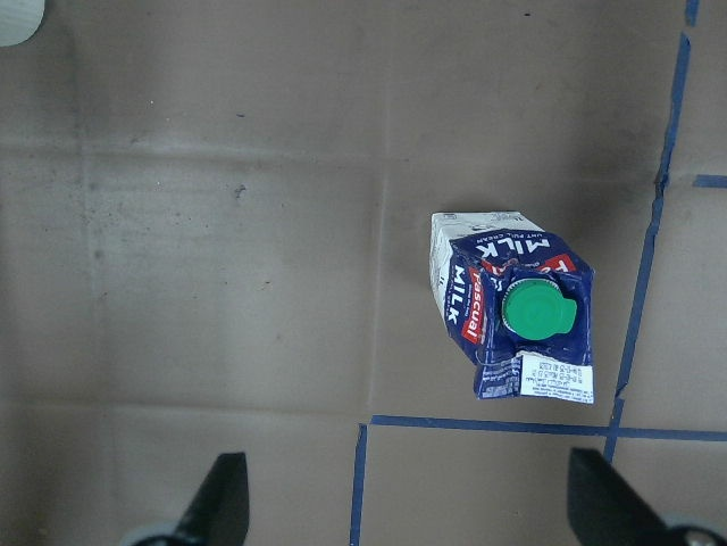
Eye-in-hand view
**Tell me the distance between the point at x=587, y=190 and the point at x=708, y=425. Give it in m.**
0.260

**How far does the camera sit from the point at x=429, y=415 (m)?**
0.497

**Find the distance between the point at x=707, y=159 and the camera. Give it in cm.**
43.7

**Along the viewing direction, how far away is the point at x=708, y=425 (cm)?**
49.8

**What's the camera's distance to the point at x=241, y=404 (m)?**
0.496

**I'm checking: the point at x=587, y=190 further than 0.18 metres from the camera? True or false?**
true

